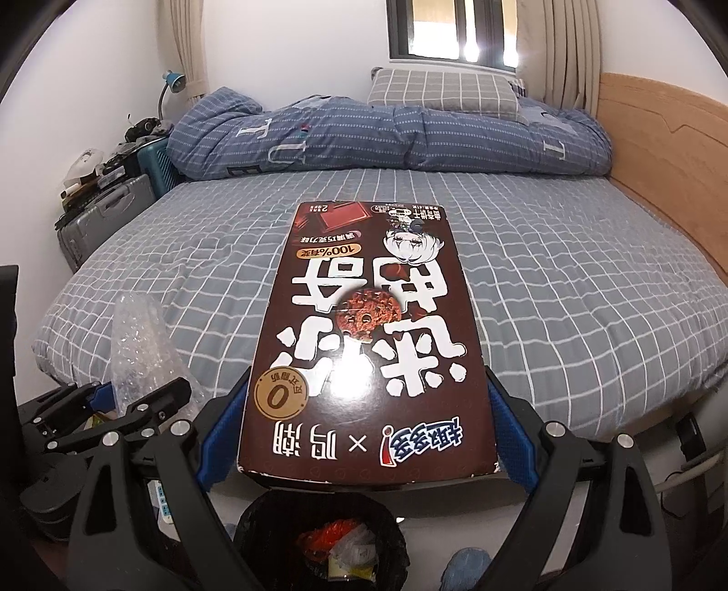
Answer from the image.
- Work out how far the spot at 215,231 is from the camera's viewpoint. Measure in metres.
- 0.544 metres
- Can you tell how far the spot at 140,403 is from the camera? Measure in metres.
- 0.105 metres
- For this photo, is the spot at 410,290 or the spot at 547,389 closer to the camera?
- The spot at 410,290
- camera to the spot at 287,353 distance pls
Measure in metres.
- 0.102 metres
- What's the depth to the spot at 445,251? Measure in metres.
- 0.139 metres
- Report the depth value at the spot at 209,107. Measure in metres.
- 0.843 metres
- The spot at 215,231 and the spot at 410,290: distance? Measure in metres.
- 0.574 metres
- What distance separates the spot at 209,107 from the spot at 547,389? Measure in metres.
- 1.391 metres
